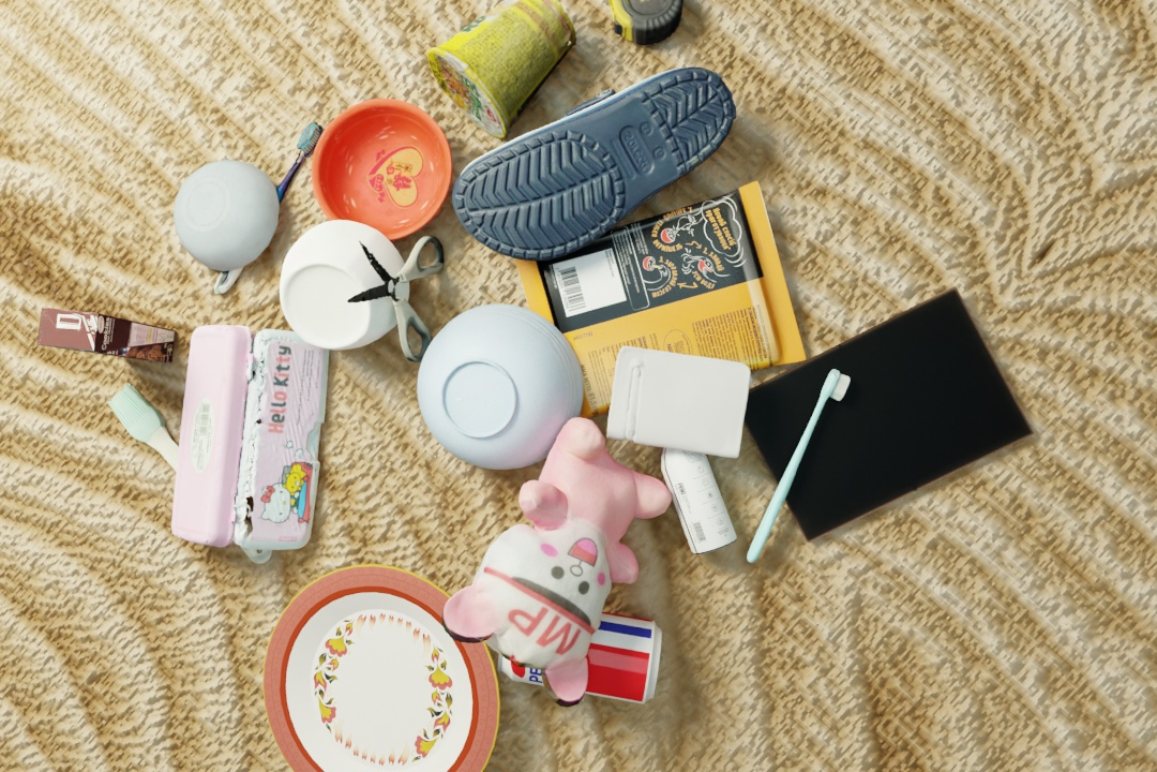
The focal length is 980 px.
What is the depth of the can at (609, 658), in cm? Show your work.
Endpoints: (497, 658), (656, 684)
True size ~ 13.9 cm
Size in pixels = sqrt((656 - 497)**2 + (684 - 658)**2) = 161 px
Depth = focal length * true size / size in pixels = 980 * 13.9 / 161 = 84.6 cm
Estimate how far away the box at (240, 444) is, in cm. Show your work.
Endpoints: (279, 330), (254, 561)
True size ~ 21.5 cm
Size in pixels = sqrt((279 - 254)**2 + (561 - 330)**2) = 232 px
Depth = focal length * true size / size in pixels = 980 * 21.5 / 232 = 90.8 cm
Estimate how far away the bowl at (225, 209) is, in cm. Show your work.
Endpoints: (225, 160), (225, 271)
True size ~ 10.3 cm
Size in pixels = 271 - 160 = 111 px
Depth = focal length * true size / size in pixels = 980 * 10.3 / 111 = 90.9 cm
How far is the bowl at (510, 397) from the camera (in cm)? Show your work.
Endpoints: (416, 386), (583, 386)
True size ~ 14.4 cm
Size in pixels = 583 - 416 = 167 px
Depth = focal length * true size / size in pixels = 980 * 14.4 / 167 = 84.5 cm
